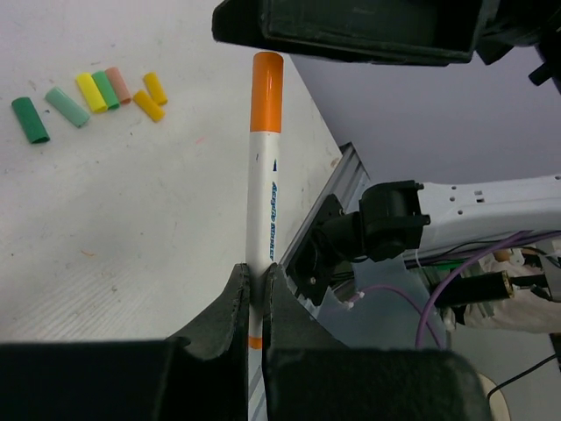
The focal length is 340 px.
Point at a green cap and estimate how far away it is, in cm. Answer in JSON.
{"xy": [100, 78], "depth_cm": 28.7}
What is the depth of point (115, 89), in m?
0.296
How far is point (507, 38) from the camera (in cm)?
19.5
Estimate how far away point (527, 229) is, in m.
0.388
